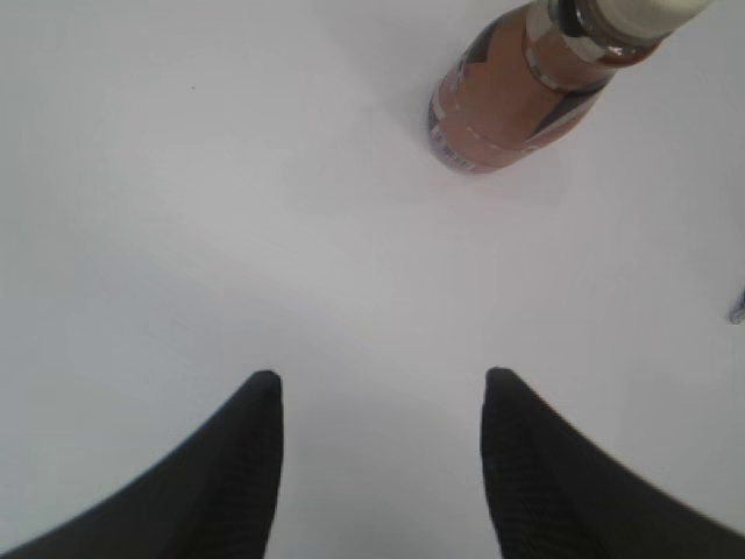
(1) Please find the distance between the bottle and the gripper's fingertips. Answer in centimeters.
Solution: 14.1 cm
